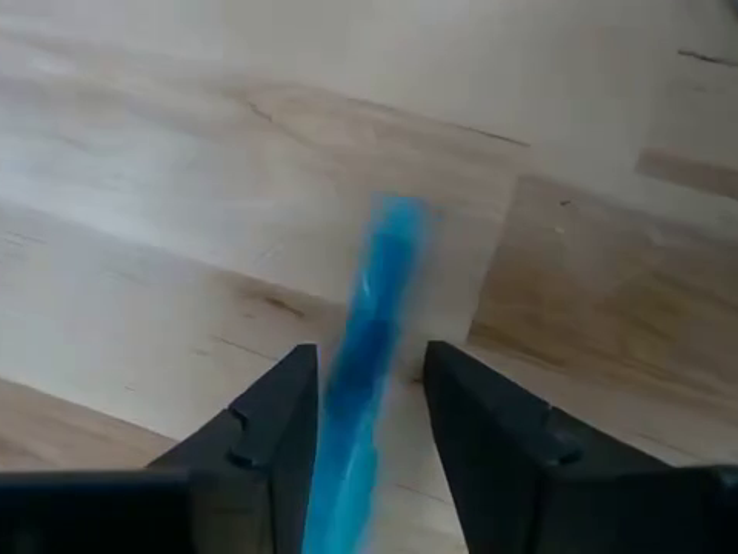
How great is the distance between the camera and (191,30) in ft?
0.325

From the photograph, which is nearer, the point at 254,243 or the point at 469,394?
the point at 469,394

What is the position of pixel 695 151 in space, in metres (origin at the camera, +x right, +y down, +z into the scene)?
(0.061, -0.023, 0.098)

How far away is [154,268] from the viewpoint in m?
0.106

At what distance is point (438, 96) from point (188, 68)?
0.051m

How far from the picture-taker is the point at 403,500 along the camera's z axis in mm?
110

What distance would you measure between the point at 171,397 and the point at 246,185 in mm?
51

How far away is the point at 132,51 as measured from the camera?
100mm

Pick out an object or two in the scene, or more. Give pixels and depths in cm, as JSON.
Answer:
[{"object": "barrel", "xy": [360, 362], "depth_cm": 10.6}, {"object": "light-blue marker", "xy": [388, 263], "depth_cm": 10.3}]

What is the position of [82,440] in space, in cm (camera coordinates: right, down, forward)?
(-6.8, 3.9, 11.2)

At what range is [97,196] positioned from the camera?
0.105 metres

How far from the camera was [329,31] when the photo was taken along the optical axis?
9.8 centimetres

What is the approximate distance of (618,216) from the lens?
3.94 inches

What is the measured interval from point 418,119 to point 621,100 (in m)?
0.038

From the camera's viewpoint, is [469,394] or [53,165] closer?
[469,394]

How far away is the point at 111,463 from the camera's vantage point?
11.2 cm

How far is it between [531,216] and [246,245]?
0.190 feet
